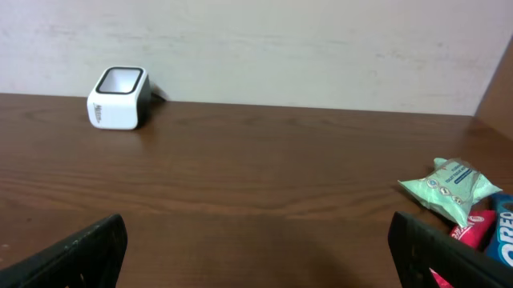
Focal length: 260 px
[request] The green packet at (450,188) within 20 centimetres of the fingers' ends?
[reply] Nope
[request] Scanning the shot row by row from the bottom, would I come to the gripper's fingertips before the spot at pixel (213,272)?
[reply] Nope
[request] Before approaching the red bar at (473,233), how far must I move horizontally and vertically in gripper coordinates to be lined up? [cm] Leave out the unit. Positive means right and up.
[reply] (25.2, -14.7)
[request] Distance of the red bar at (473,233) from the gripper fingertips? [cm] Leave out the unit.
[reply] 33.1
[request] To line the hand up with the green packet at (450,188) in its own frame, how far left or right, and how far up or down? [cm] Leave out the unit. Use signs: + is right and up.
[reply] (25.2, -12.0)
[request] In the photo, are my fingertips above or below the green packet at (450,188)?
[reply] Below
